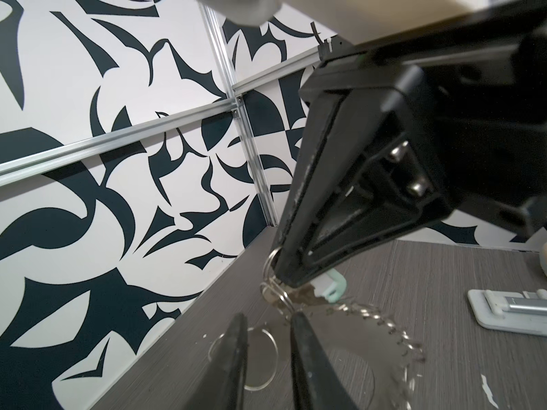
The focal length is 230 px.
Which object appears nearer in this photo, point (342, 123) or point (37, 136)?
point (342, 123)

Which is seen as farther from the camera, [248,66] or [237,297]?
[248,66]

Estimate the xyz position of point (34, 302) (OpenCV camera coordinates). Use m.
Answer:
(-0.419, 0.159, 0.393)

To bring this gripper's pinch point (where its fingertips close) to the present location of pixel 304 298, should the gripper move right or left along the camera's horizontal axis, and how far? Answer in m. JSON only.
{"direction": "right", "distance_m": 0.020}

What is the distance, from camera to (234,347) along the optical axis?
0.075m

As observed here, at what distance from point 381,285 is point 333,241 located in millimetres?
437

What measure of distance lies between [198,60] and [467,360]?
2.686ft

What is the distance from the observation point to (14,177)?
1.132ft

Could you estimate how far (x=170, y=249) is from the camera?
23.18 inches

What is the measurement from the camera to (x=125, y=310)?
0.505m

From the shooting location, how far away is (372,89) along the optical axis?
0.254 ft

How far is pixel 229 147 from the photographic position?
29.10 inches

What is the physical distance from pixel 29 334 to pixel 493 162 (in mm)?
624

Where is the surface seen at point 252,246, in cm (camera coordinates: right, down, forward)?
(-6.8, 12.4, 75.4)

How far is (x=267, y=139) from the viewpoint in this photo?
75.1 centimetres

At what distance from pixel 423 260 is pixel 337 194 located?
519 millimetres

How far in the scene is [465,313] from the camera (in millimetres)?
386

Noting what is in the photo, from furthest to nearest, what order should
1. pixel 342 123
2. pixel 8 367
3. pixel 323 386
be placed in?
1. pixel 8 367
2. pixel 342 123
3. pixel 323 386

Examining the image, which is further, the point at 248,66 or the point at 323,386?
the point at 248,66

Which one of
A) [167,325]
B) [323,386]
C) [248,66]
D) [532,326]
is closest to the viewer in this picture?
[323,386]

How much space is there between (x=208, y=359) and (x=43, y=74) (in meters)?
0.571

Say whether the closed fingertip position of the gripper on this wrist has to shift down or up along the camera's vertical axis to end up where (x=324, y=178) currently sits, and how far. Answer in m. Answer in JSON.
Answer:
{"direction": "up", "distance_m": 0.057}

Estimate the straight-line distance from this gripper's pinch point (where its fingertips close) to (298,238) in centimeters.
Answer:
3.7

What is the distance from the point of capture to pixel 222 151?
0.718m

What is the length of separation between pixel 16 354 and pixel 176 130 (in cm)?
50.0

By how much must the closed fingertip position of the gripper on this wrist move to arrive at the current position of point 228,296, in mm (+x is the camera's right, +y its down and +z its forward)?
(-110, 165, 484)

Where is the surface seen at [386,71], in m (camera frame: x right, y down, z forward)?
(0.038, -0.042, 0.077)
